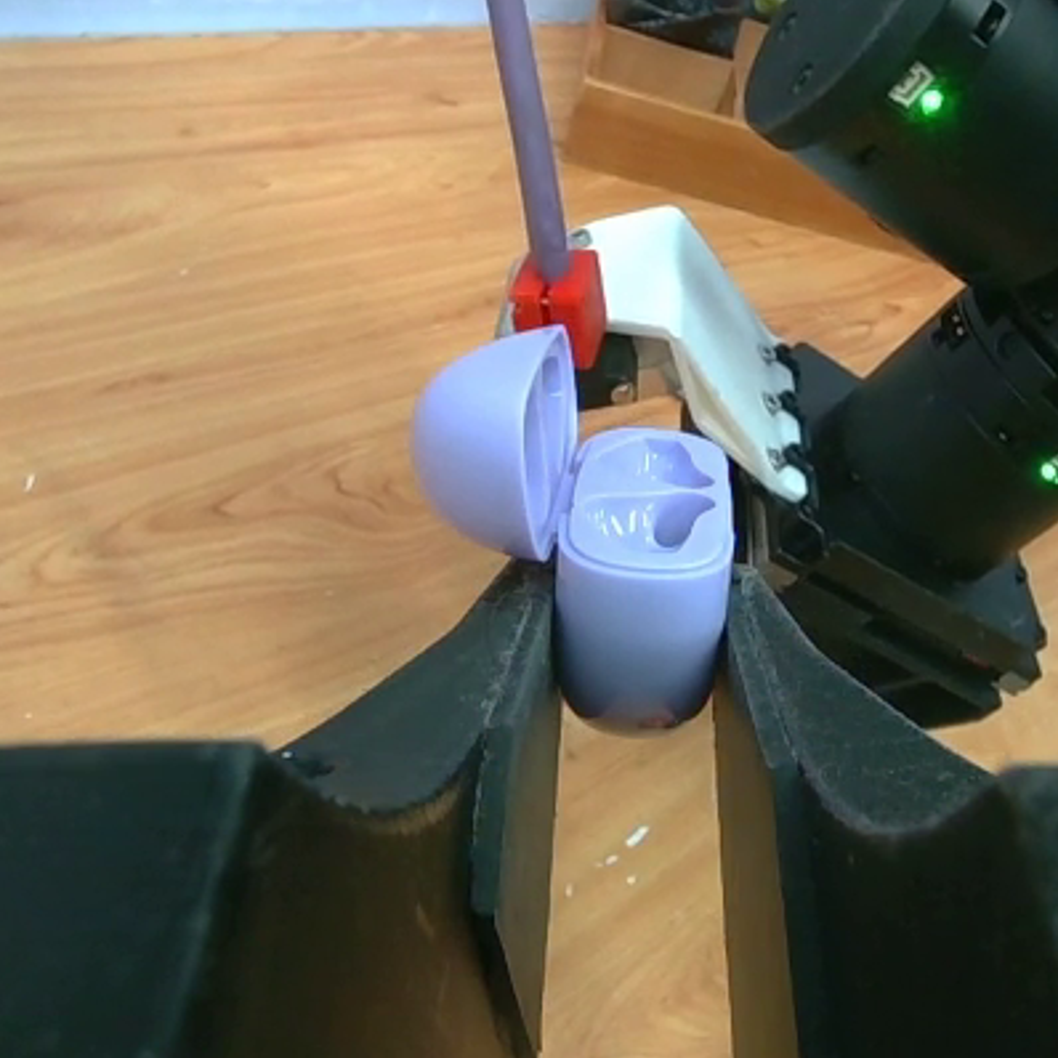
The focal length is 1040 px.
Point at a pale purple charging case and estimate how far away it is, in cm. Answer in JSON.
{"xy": [631, 509], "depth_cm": 12.2}
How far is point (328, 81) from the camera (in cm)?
57.3
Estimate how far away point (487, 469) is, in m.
0.11
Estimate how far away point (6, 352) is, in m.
0.36
